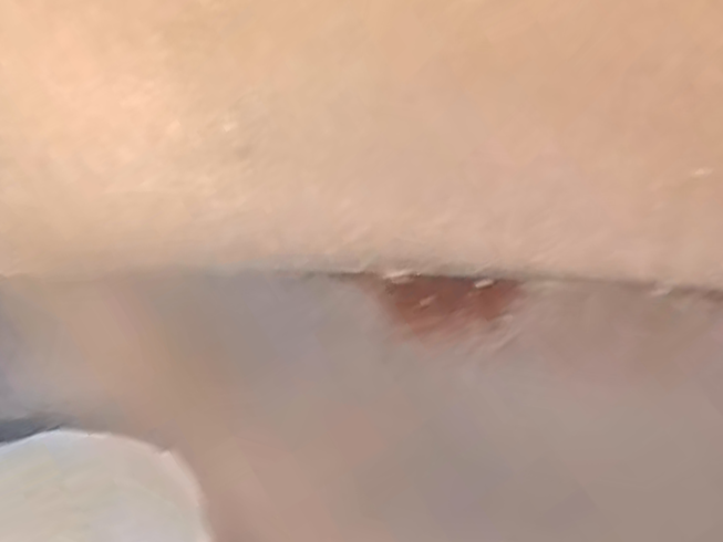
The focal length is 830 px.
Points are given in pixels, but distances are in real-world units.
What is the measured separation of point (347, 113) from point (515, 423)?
1.142 feet

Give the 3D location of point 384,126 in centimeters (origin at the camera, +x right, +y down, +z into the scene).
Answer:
(1.9, -13.6, 84.3)

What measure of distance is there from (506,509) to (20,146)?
69.8 centimetres

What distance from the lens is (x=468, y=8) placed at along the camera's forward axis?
772 mm

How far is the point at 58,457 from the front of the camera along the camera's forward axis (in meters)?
0.75

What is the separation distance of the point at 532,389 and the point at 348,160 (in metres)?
0.29

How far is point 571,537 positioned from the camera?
0.86 m

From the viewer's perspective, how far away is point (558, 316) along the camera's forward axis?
2.665 ft

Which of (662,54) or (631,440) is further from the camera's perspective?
(631,440)

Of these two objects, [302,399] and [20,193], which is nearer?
[302,399]

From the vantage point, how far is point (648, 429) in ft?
2.68

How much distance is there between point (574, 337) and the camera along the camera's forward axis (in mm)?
811

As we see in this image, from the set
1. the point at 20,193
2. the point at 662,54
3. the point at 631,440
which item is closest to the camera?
the point at 662,54

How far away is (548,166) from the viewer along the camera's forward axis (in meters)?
0.80

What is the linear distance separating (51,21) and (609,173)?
57.5 centimetres

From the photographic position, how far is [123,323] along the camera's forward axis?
0.88 m

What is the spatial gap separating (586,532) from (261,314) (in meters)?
0.39

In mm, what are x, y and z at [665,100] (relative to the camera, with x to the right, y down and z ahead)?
(245, -136, 761)

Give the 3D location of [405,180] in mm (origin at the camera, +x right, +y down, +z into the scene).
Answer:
(40, -85, 846)

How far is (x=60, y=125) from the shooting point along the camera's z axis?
37.40 inches

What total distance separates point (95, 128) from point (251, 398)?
1.156 ft

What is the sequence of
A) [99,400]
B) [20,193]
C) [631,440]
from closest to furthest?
[631,440], [99,400], [20,193]
